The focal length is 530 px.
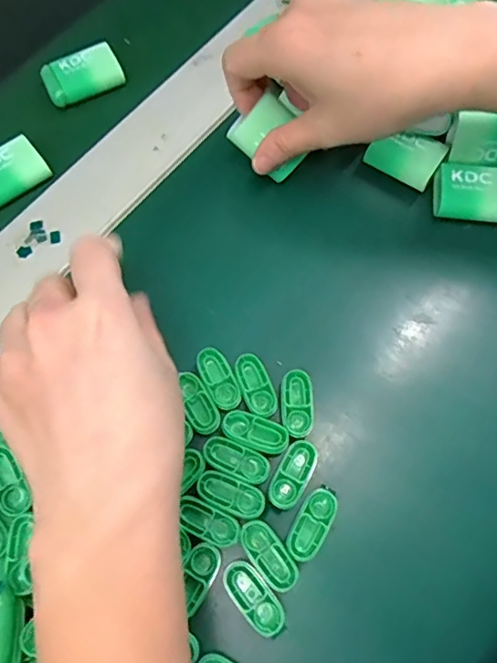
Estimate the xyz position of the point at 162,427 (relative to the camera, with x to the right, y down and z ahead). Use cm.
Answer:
(-3.3, 3.7, 20.2)

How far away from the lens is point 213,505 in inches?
10.10

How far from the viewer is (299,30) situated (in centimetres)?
24.4

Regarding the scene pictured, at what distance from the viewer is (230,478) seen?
26.1cm

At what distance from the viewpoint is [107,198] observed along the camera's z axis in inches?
13.03

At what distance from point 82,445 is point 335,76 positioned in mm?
196

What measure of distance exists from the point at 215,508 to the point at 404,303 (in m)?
0.179

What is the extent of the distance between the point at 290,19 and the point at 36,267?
0.191m

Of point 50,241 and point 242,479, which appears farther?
point 50,241

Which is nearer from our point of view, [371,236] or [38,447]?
[38,447]

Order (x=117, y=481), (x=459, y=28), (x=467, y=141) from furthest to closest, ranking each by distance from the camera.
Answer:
(x=467, y=141)
(x=459, y=28)
(x=117, y=481)

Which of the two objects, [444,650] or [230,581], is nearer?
[230,581]

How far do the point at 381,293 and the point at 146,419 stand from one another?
20.1 centimetres

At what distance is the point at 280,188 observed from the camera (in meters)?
0.341

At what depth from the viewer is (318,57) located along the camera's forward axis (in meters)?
0.245

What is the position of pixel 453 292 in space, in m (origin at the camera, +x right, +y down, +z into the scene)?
(0.130, -0.025, 0.336)

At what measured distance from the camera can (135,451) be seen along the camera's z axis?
0.193 metres

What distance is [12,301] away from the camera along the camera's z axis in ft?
1.014

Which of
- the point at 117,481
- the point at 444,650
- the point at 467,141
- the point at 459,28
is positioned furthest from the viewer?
the point at 467,141

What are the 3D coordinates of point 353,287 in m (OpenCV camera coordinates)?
(0.069, -0.029, 0.350)

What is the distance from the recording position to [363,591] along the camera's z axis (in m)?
0.302

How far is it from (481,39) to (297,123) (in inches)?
3.65

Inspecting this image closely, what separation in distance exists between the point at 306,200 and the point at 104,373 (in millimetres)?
196
